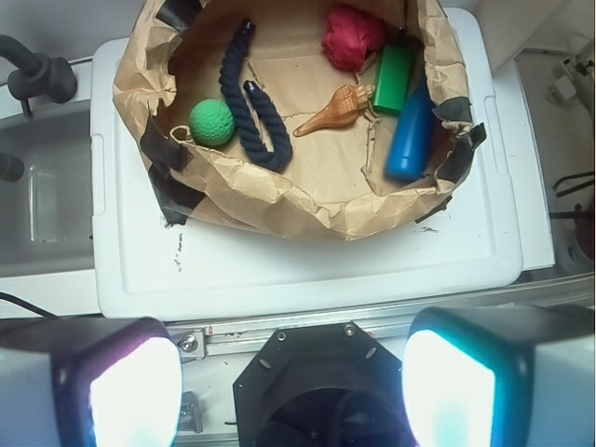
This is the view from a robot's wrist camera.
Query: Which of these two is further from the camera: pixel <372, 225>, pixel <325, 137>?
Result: I think pixel <325, 137>.
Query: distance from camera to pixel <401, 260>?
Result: Depth: 283 mm.
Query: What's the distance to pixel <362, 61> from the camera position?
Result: Depth: 277 mm.
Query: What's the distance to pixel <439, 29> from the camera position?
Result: Around 193 mm.
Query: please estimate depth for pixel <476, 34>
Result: Estimated at 298 mm.
